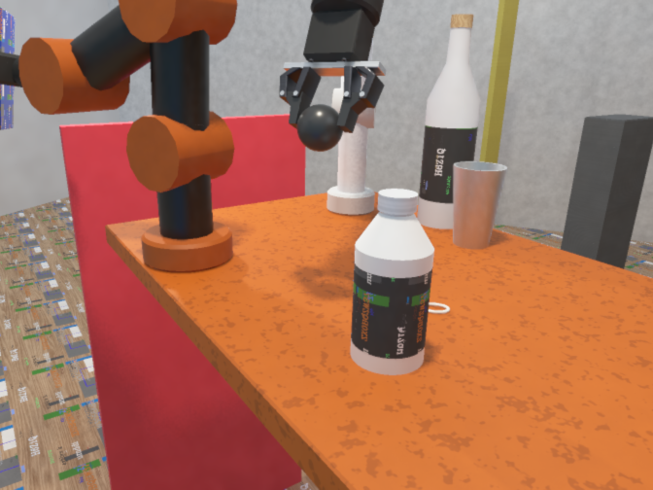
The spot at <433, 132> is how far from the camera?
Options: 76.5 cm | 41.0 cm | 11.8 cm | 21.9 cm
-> 76.5 cm
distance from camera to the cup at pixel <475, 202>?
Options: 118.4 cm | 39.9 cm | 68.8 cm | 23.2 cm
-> 68.8 cm
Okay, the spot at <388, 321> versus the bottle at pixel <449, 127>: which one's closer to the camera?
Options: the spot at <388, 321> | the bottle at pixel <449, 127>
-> the spot at <388, 321>
